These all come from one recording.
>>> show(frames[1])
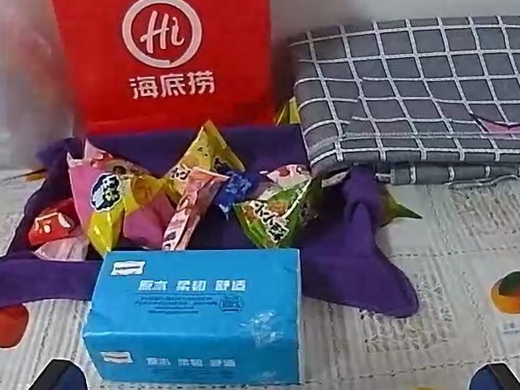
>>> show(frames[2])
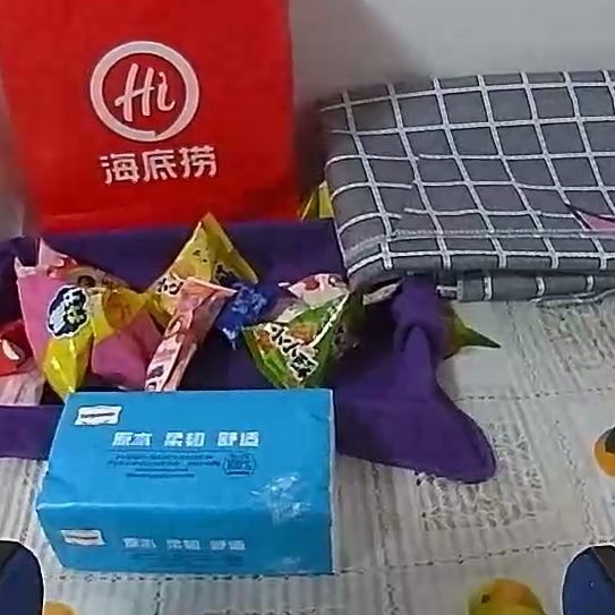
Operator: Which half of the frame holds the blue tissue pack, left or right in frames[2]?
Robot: Left.
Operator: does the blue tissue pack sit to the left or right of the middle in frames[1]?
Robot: Left.
